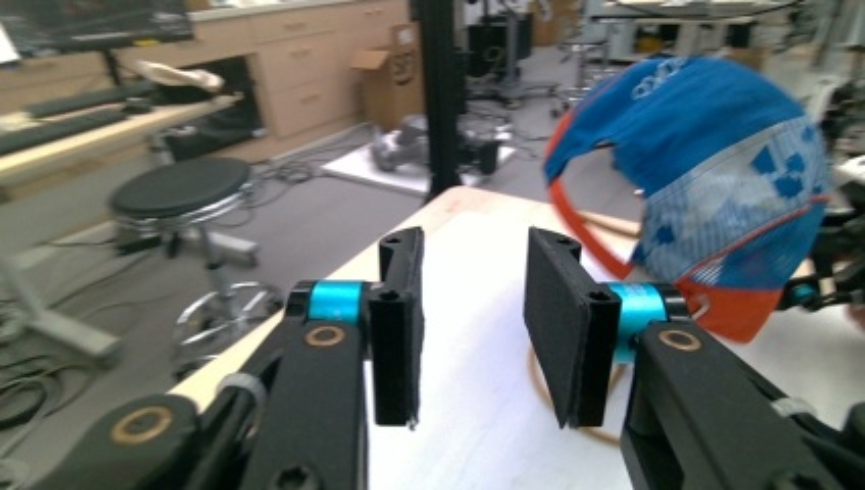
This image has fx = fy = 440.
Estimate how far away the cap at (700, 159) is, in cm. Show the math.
Actual size ≈ 12.4 cm
Opposite edges: (639, 266), (752, 70)
Apparent size = sqrt((752 - 639)^2 + (266 - 70)^2) = 226 px
Depth = focal length * actual size / apparent size = 440 * 12.4 / 226 = 24.1 cm
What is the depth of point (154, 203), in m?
0.952
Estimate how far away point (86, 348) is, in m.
1.279
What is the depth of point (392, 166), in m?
2.385
